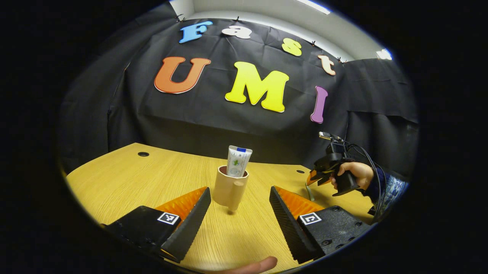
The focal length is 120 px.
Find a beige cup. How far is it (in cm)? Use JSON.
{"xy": [229, 187], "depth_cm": 24.4}
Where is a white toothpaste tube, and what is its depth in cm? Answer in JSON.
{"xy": [239, 154], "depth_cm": 24.0}
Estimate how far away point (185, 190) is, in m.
0.261
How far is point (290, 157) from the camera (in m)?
0.745
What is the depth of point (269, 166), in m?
0.653
